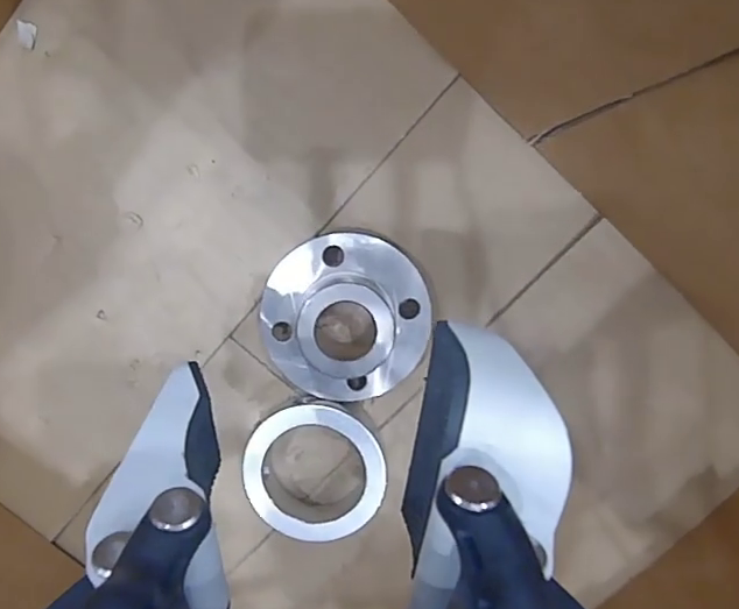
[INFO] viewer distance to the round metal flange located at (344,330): 198 mm
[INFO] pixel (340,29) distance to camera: 192 mm
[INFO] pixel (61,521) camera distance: 206 mm
